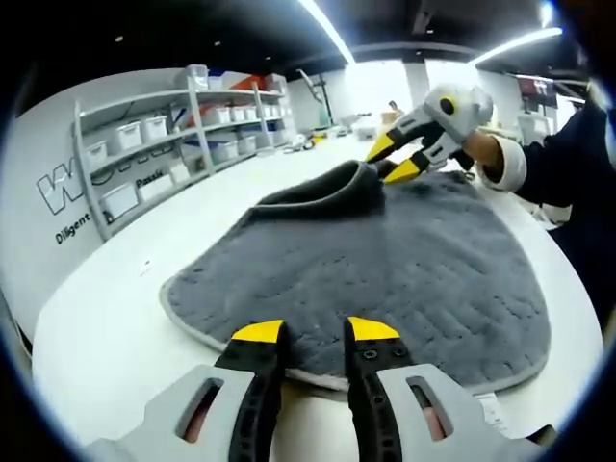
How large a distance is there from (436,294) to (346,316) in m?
0.064

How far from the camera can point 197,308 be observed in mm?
145

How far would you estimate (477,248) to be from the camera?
13.5cm

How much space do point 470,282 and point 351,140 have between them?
3.847 ft

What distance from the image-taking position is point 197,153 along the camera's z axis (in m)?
2.642

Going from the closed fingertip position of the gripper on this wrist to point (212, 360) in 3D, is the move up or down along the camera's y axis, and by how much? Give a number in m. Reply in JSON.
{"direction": "down", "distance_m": 0.043}

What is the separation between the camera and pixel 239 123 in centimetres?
267.8

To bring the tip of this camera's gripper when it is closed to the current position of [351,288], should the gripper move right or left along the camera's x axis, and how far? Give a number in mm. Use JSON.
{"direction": "right", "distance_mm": 32}

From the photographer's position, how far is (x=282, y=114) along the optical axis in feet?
12.602

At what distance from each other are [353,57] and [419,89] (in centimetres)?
198.9

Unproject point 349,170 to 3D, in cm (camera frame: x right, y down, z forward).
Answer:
(4.6, -7.2, 23.7)

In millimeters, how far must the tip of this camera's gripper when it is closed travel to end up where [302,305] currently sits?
17

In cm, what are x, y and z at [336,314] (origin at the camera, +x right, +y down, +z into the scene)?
(1.6, 5.6, 12.8)

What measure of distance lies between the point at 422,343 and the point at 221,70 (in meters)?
4.678

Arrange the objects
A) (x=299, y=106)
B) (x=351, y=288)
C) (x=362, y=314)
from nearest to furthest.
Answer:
(x=362, y=314), (x=351, y=288), (x=299, y=106)

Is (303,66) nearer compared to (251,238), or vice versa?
(251,238)

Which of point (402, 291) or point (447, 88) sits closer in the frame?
point (402, 291)

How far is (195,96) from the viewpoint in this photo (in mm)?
1816

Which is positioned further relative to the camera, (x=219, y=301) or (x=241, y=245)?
(x=241, y=245)

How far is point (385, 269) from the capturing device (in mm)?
152

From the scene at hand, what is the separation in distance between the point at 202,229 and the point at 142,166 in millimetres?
2553

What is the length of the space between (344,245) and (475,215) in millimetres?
157

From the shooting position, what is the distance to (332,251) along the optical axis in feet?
0.610

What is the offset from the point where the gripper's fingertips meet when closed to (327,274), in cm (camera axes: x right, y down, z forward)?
(1.5, -1.5, 3.6)

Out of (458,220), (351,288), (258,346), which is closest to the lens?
(258,346)

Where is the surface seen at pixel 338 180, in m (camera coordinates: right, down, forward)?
(0.033, -0.061, 0.246)

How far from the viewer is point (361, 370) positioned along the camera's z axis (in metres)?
0.064
